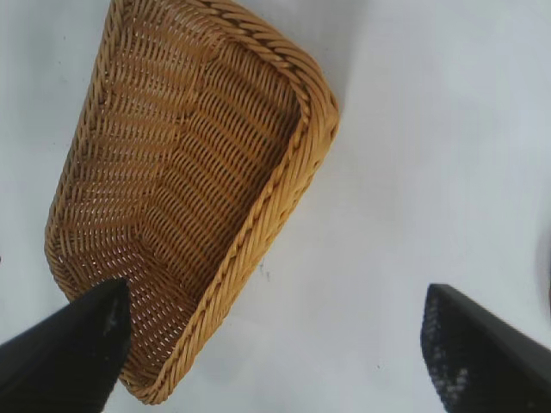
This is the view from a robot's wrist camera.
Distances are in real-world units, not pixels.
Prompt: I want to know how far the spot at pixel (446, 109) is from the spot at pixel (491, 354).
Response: The distance is about 19.9 cm.

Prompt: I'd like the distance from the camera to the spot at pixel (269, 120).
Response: Roughly 31.5 cm.

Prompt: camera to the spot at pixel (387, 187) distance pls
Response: About 28.0 cm from the camera.

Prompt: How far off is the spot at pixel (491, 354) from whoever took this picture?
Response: That's 8.8 cm.

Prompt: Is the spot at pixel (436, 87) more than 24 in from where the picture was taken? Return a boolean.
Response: False

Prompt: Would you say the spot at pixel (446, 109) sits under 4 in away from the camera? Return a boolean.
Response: False

